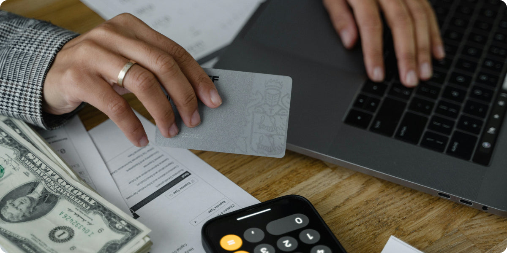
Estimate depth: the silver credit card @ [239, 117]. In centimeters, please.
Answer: The z-distance from the camera to the silver credit card @ [239, 117] is 29.3 cm.
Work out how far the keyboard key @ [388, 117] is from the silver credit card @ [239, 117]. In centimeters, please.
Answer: A straight line from the keyboard key @ [388, 117] to the silver credit card @ [239, 117] would be 10.1 cm long.
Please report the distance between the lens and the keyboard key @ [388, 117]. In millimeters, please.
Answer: The keyboard key @ [388, 117] sits 332 mm from the camera.
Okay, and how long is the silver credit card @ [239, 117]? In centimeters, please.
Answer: From one end to the other, the silver credit card @ [239, 117] is roughly 8.0 cm.
